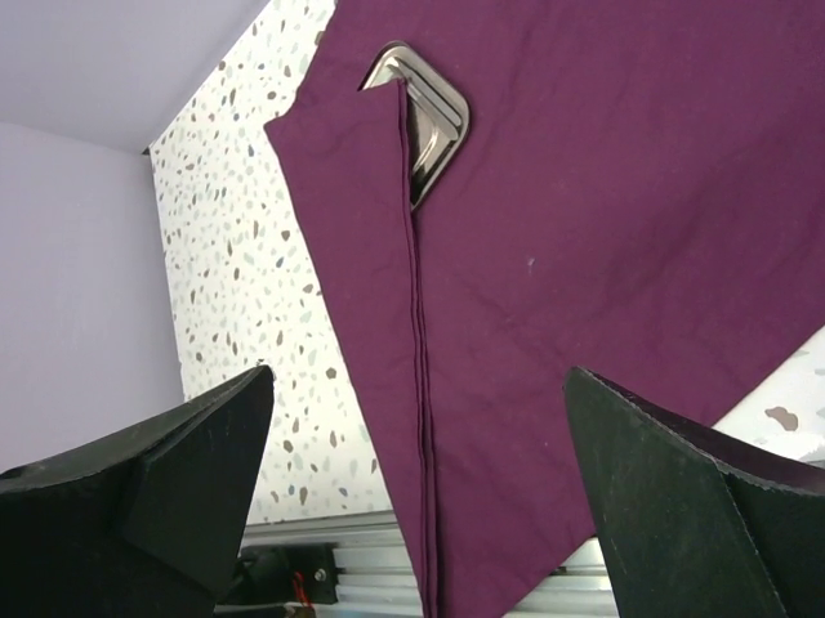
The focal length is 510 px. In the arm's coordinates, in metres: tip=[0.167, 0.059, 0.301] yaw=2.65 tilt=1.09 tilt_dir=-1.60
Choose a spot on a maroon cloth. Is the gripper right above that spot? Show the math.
Maroon cloth: at (623, 224)
Going straight down, the gripper lands at: (678, 352)
Offset right in the image: about -0.038 m
Offset up in the image: about 0.100 m
Image right, in the arm's axes = (cos(yaw), sin(yaw)) = (cos(2.65), sin(2.65)) = (-0.882, 0.472)
Image up, in the arm's axes = (-sin(yaw), cos(yaw)) = (-0.472, -0.882)
Move = offset right * image right + offset up * image up = -0.038 * (-0.882, 0.472) + 0.100 * (-0.472, -0.882) = (-0.014, -0.106) m
Goal = tip + move = (0.167, 0.059) + (-0.014, -0.106) = (0.153, -0.047) m
Distance to move = sqrt((-0.014)^2 + (-0.106)^2) = 0.107 m
Lined up (within 0.02 m)? 0.107 >= 0.02, so no
